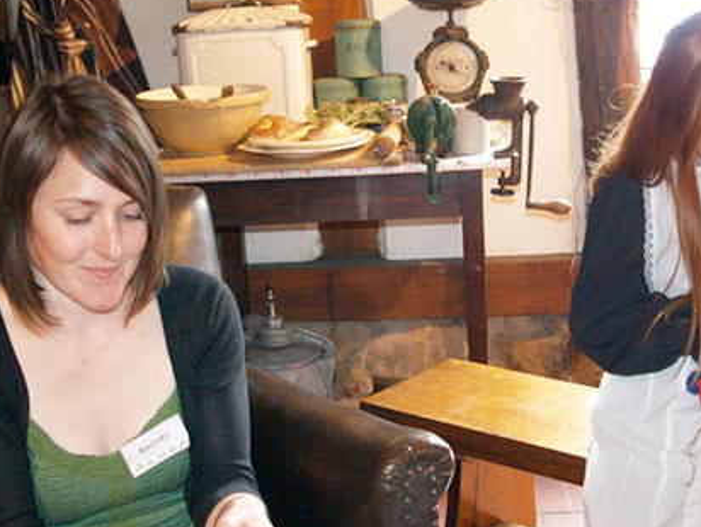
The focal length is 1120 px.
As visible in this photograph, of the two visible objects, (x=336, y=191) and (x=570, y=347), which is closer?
(x=336, y=191)

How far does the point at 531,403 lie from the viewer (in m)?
2.15

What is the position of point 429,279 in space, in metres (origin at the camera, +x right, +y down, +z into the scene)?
(0.25, 0.05, 3.53)

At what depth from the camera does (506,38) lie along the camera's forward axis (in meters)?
3.35

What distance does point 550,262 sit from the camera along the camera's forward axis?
11.4 ft

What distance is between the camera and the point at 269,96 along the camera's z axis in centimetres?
303

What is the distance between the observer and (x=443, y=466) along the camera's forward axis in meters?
1.55

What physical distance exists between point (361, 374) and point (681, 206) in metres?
2.22

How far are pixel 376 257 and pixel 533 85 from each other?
74 centimetres

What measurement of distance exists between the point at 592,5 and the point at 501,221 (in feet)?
2.35

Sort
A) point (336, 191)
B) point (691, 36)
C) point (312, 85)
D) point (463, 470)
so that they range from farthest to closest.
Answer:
1. point (312, 85)
2. point (336, 191)
3. point (463, 470)
4. point (691, 36)

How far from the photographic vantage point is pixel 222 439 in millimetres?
1576

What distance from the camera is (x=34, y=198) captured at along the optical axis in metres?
1.47

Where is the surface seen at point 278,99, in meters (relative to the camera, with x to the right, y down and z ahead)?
(-0.20, -0.46, 3.12)

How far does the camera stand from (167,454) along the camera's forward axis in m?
1.54

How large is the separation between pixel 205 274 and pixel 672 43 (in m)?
0.75

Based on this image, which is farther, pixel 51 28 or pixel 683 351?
pixel 51 28

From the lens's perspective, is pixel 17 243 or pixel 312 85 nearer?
pixel 17 243

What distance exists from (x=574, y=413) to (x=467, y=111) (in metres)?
0.90

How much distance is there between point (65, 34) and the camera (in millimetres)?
3228

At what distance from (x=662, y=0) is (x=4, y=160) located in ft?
8.65

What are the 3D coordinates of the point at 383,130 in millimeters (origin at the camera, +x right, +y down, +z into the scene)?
(86, -342, 2859)

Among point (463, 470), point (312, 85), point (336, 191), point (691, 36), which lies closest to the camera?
point (691, 36)
